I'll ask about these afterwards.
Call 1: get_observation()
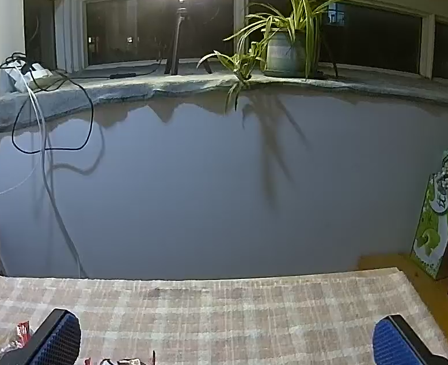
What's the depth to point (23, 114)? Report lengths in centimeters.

70.8

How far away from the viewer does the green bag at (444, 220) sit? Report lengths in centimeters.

72.8

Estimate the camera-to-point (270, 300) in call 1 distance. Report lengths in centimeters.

37.6

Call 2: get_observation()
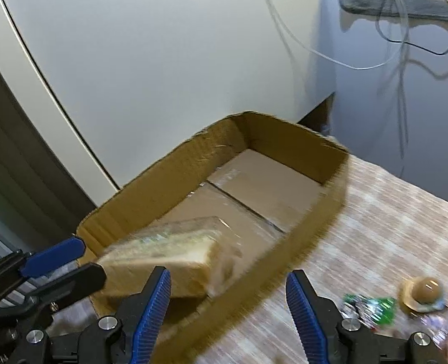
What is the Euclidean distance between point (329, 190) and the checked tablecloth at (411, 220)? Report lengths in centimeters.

11.3

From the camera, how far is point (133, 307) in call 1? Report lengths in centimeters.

36.5

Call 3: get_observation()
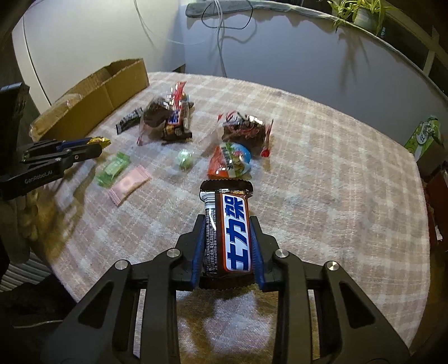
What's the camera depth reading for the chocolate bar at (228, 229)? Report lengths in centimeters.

10.2

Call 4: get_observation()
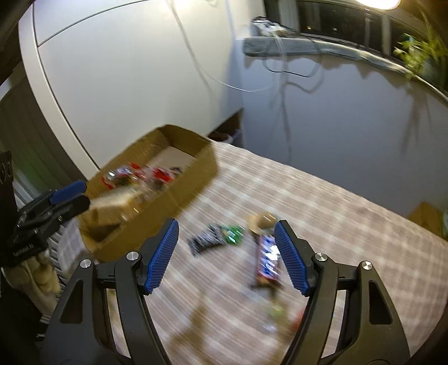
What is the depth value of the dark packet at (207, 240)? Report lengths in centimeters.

21.6

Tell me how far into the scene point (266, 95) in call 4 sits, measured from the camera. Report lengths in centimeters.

63.3

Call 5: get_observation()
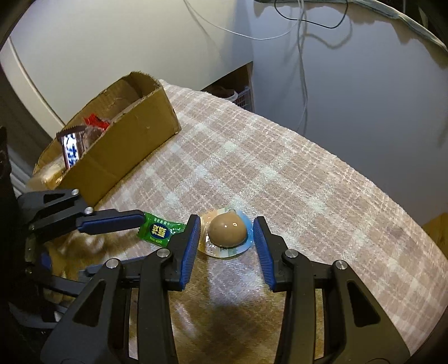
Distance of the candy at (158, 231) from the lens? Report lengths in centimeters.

13.1

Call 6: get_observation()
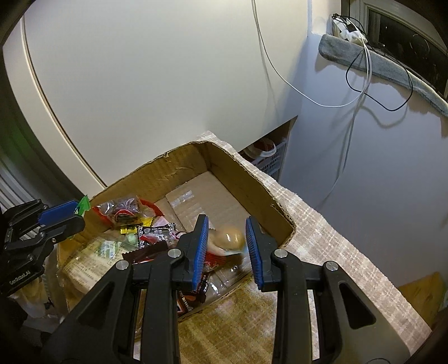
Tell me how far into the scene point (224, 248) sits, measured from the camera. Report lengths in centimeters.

13.0

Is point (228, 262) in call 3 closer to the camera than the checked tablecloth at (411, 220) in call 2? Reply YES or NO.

YES

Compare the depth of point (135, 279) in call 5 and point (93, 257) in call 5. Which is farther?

point (93, 257) in call 5

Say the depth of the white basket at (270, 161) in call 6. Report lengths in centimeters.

67.5

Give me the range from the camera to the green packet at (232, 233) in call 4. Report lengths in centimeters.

22.3

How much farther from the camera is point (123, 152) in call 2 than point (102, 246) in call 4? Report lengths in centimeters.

17.8

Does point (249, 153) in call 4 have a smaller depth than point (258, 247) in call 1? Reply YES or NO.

YES

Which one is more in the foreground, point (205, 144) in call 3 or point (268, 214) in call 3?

point (268, 214) in call 3

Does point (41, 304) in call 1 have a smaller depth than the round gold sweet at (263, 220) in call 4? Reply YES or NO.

NO

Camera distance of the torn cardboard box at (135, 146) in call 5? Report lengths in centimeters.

16.5

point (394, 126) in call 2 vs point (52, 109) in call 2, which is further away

point (394, 126) in call 2

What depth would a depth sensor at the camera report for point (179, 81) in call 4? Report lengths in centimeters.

44.5

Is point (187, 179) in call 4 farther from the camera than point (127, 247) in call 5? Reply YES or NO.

YES

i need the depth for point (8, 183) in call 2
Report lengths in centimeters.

33.4

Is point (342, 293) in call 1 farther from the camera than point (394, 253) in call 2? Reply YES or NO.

YES

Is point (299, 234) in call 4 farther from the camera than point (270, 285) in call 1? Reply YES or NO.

NO

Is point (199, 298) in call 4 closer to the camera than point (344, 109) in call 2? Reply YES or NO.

YES

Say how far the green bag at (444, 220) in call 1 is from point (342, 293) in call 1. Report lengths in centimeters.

52.3

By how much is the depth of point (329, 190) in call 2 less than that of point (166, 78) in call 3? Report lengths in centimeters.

11.7

